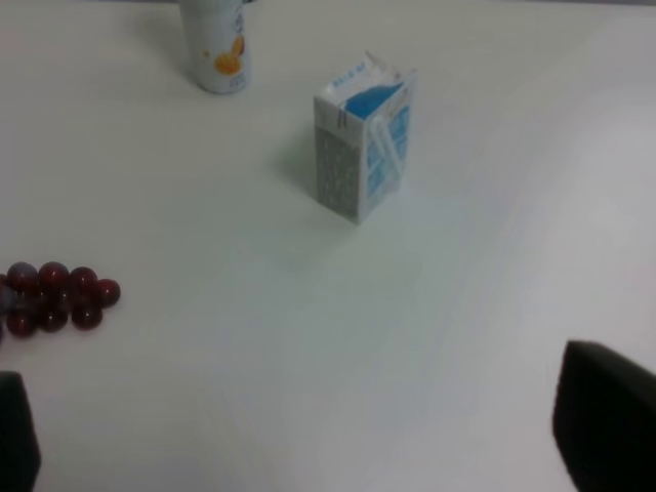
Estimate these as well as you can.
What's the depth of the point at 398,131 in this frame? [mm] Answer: 423mm, roughly.
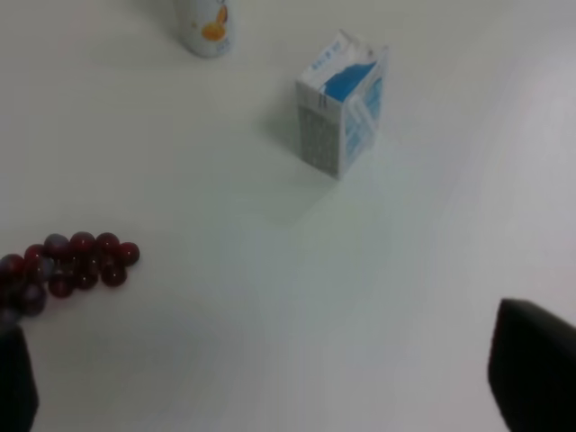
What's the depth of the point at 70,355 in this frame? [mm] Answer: 406mm, roughly.
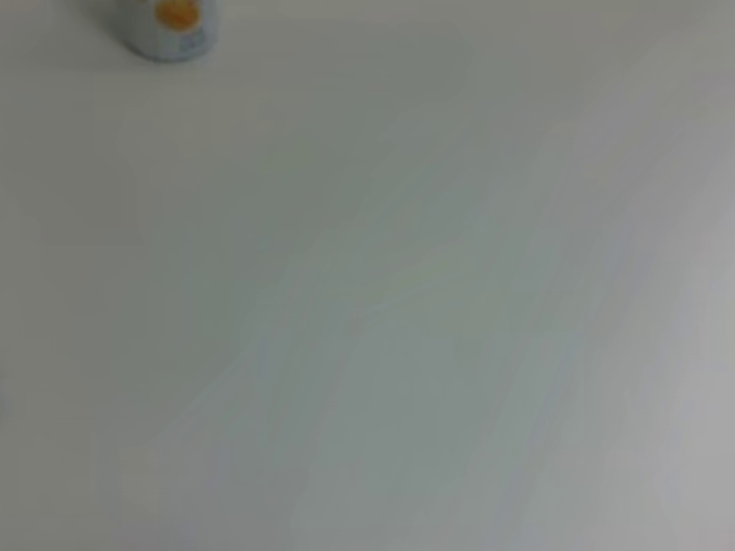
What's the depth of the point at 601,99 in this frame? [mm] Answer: 526mm, roughly.
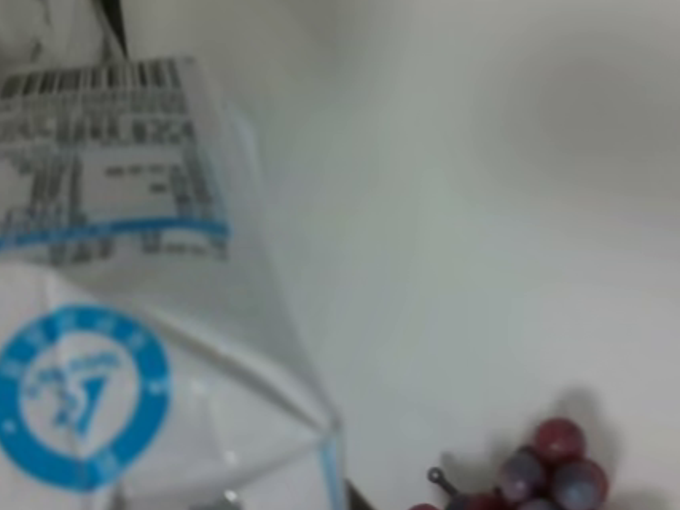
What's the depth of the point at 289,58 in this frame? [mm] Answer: 430mm, roughly.
